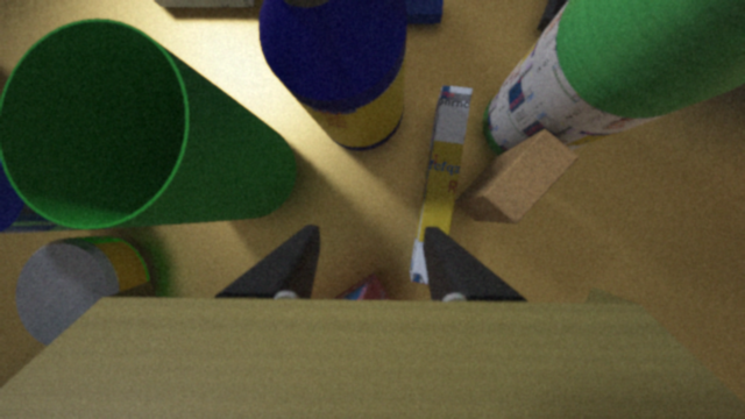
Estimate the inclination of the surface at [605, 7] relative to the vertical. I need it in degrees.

28

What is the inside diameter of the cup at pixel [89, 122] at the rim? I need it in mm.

82

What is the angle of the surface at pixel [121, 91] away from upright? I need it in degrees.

1

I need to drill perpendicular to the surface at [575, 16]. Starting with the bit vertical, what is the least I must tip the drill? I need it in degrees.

90

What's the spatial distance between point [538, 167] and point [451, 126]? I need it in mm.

66

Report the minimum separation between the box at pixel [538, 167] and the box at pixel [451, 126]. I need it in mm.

6

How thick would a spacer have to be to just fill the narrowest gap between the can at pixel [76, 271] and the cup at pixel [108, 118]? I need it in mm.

75

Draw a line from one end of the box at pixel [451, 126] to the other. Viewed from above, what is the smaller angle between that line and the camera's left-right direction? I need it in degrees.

81

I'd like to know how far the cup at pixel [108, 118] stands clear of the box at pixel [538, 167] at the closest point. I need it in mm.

125

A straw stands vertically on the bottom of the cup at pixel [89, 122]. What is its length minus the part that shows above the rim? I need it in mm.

120

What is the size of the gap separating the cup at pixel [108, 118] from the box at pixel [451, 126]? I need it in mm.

101

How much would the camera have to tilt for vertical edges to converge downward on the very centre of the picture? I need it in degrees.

5

